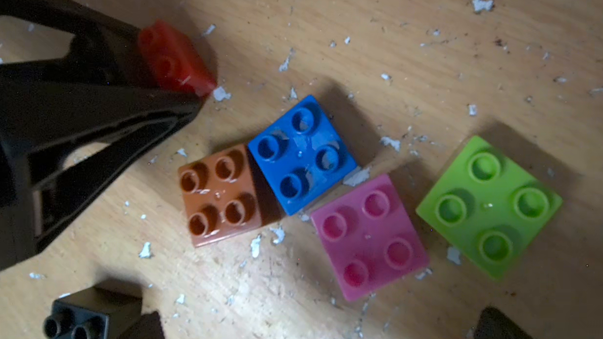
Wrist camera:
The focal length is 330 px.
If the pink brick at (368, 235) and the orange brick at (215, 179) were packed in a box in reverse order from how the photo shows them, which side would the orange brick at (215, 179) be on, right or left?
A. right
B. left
A
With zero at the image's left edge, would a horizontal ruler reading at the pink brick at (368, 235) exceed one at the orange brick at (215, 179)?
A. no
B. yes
B
